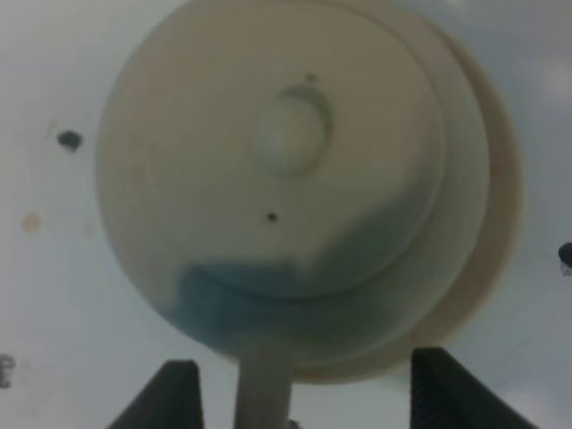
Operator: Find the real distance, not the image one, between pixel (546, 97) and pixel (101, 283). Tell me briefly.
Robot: The Euclidean distance from pixel (546, 97) to pixel (101, 283) measures 5.5 inches.
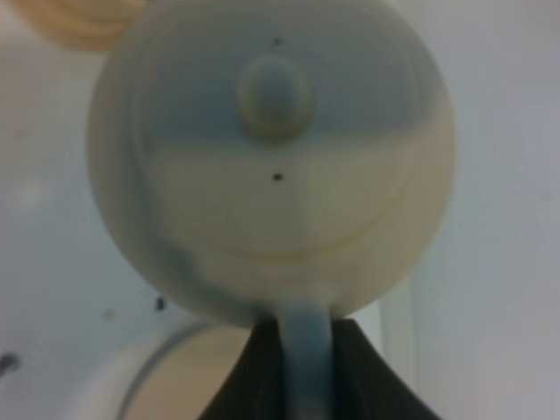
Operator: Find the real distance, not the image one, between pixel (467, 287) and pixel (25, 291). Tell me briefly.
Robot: The Euclidean distance from pixel (467, 287) to pixel (25, 291) measures 11.8 inches.
